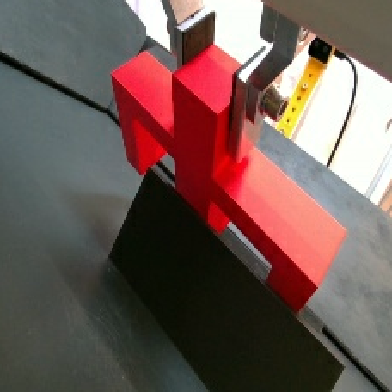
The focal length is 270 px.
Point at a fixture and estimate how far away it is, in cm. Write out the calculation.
Pixel: (200, 305)
Edge pixels: (176, 343), (249, 272)
Size in pixels = sqrt((249 - 176)**2 + (343 - 272)**2) = 102 px
Real size ~ 4.8 cm
Depth = focal length * real size / size in pixels = 270 * 4.8 / 102 = 12.7 cm
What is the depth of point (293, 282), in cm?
12.5
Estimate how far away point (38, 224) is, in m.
0.143
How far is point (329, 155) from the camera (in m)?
0.535
